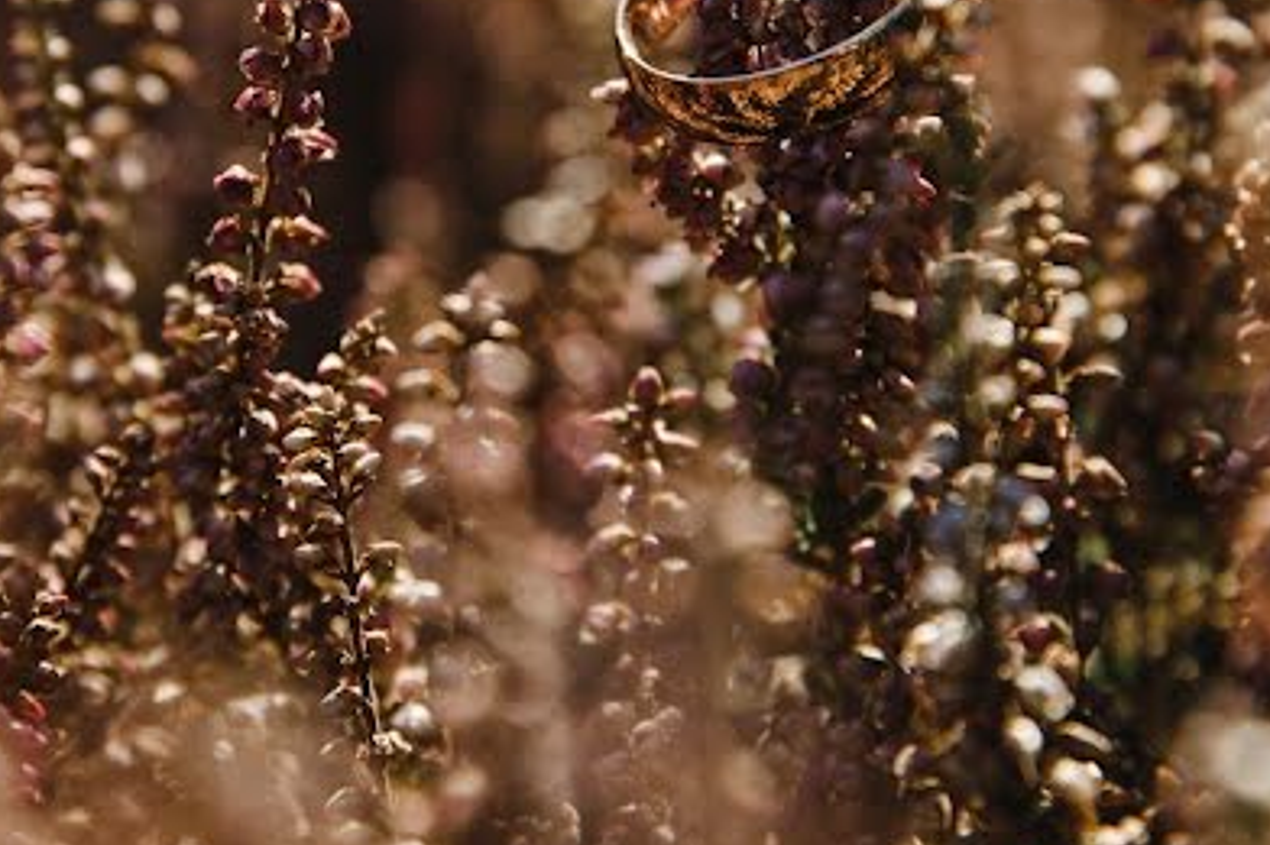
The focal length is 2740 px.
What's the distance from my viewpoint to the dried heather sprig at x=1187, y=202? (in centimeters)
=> 15.0 cm
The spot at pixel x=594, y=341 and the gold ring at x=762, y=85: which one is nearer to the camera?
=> The gold ring at x=762, y=85
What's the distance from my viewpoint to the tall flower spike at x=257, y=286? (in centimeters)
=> 16.9 cm
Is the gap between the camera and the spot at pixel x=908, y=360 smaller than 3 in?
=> No
